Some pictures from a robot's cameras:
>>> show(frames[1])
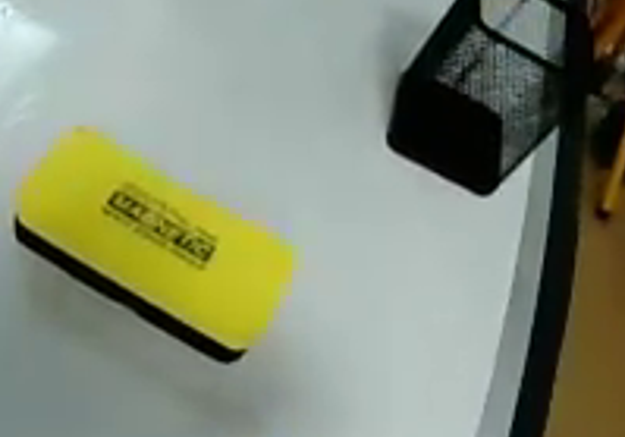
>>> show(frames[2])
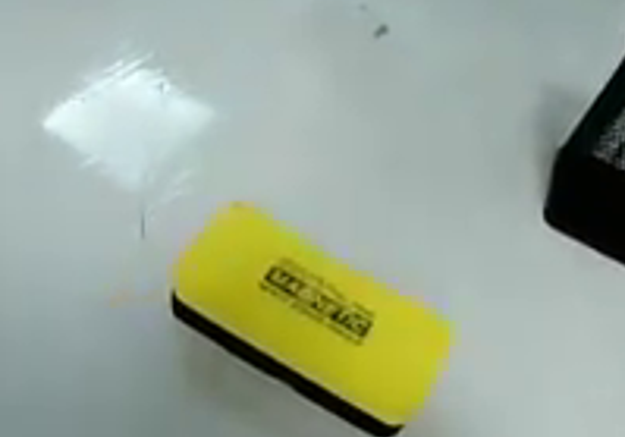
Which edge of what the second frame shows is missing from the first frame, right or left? left
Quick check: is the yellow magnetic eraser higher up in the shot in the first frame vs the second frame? yes
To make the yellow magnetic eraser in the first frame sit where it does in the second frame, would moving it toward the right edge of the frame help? yes
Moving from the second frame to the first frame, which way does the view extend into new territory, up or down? down
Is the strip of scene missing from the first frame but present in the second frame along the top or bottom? top
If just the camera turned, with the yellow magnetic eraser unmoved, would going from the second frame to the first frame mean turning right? yes
